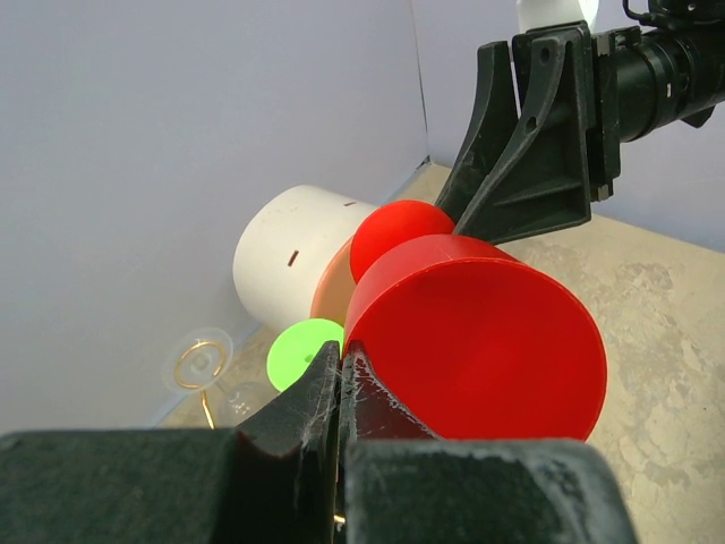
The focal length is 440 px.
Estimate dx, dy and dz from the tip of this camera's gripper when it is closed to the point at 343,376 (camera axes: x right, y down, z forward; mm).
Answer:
(2, 0, -39)

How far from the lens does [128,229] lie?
0.58 metres

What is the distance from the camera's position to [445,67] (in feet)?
2.87

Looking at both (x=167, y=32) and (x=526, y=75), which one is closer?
(x=526, y=75)

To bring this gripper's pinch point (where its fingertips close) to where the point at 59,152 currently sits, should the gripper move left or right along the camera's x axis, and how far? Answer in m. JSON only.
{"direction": "left", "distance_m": 0.342}

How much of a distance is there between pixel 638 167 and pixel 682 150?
0.231 ft

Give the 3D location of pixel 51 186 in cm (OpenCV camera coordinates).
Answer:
(-36.3, -10.2, 49.9)

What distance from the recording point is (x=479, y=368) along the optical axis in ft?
0.56

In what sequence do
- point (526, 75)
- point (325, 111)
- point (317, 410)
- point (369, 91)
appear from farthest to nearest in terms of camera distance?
point (369, 91)
point (325, 111)
point (526, 75)
point (317, 410)

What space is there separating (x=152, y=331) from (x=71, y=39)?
15.46 inches

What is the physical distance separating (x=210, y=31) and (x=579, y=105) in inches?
20.67

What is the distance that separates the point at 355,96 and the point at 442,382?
73.9 centimetres

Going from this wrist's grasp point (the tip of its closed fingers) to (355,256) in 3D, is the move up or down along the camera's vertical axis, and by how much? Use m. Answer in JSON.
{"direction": "up", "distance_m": 0.037}

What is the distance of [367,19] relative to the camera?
2.504ft

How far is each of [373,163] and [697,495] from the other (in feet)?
2.42

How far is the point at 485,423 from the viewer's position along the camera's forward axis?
16.9 centimetres

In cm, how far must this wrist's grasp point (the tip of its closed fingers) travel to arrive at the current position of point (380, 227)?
14.6

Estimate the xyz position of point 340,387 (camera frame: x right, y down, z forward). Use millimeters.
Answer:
(-6, 26, 103)

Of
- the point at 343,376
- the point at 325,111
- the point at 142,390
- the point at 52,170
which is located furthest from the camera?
the point at 325,111

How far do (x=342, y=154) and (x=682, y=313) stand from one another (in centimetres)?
62.5

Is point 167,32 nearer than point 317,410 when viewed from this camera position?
No

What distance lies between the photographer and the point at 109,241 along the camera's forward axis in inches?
22.47

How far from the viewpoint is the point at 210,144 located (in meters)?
0.63

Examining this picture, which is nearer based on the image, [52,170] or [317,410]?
[317,410]

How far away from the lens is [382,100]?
867 millimetres

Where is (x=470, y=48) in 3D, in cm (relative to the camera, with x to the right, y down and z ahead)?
(19.0, -42.1, 81.0)

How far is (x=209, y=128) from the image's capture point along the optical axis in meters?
0.62
